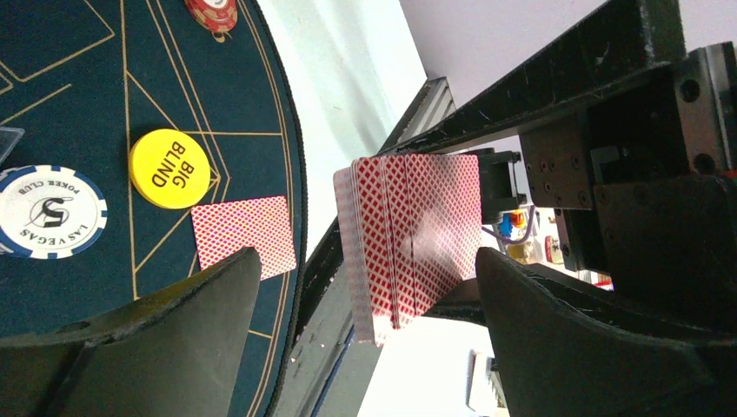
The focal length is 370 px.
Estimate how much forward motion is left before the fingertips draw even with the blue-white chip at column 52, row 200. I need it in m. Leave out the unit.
0.022
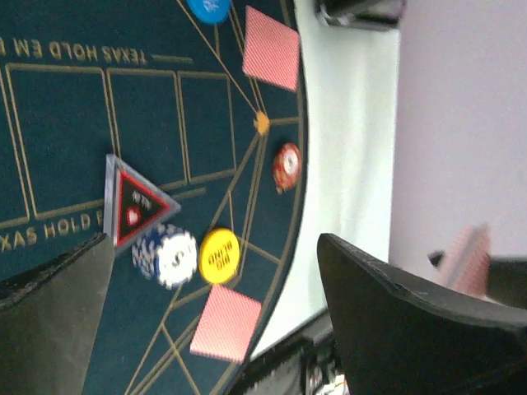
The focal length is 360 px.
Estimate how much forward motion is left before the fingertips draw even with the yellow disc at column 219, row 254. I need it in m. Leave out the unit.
0.087
